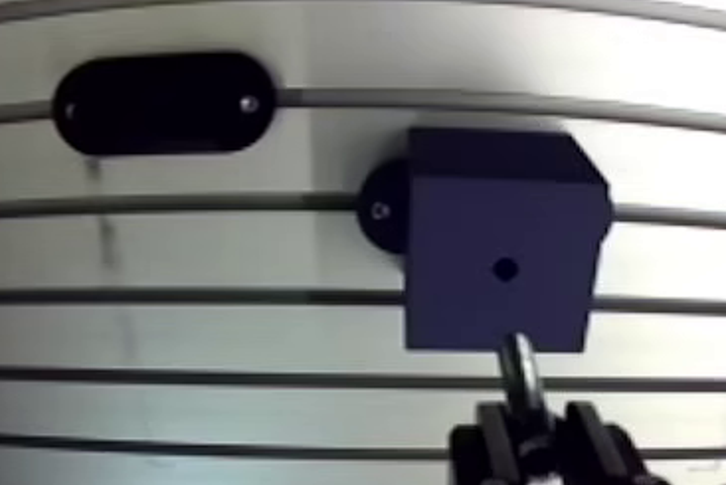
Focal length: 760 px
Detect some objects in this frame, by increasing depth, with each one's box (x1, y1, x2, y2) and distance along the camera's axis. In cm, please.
1. dark gray box: [406, 129, 613, 352], 28.0 cm
2. black oval plate: [51, 51, 277, 156], 30.9 cm

